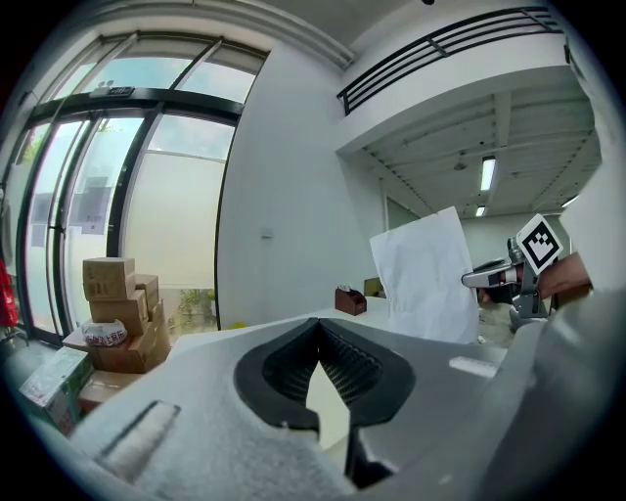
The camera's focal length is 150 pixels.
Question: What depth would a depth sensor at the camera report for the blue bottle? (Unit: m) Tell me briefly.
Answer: I can't find the blue bottle in this picture.

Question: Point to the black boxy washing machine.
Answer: The camera can't see the black boxy washing machine from here.

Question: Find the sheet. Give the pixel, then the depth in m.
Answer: [425, 279], 0.28 metres

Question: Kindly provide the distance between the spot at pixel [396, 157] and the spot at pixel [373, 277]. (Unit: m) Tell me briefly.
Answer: 1.97 metres or so.

